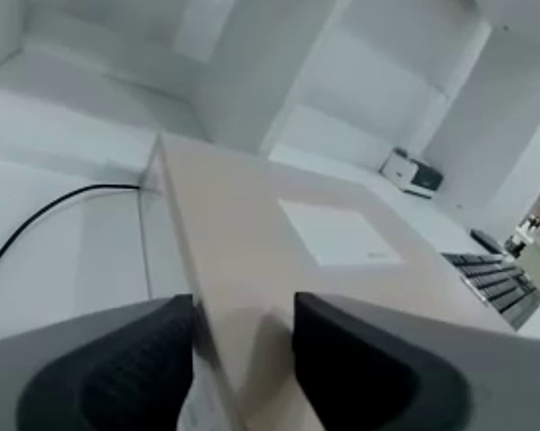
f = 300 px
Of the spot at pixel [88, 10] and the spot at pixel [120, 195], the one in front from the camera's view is the spot at pixel [120, 195].
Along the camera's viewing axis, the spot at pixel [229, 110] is 12 inches out.
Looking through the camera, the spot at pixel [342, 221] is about 8 inches away.
